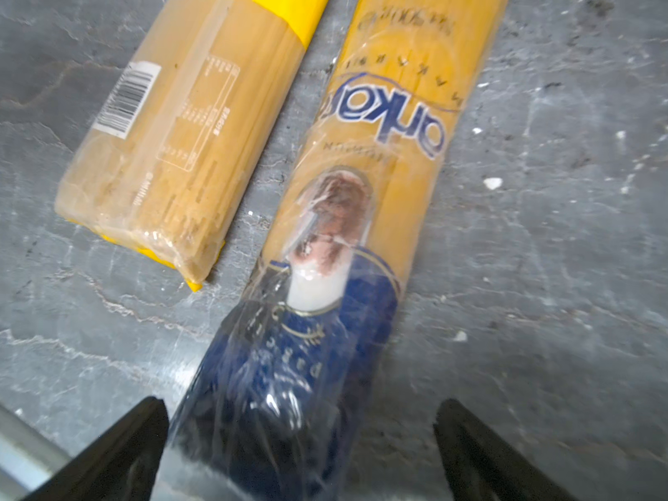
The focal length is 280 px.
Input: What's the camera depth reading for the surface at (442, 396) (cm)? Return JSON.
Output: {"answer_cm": 12.9}
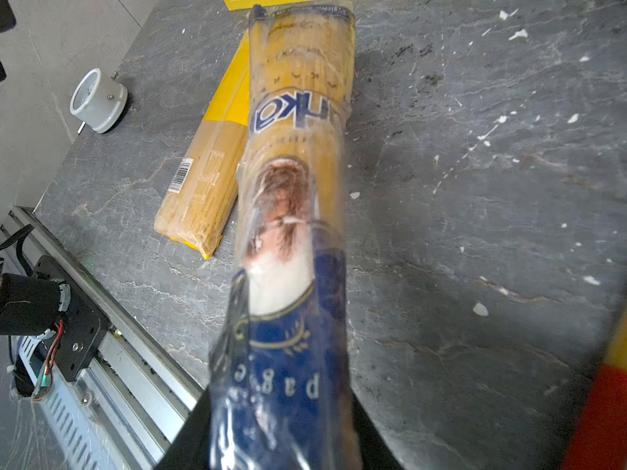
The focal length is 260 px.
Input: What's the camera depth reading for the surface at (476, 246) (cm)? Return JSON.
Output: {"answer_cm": 19.2}
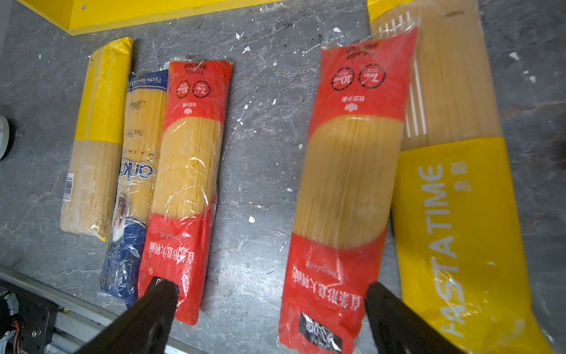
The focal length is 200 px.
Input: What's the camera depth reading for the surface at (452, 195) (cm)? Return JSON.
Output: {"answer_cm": 15.5}
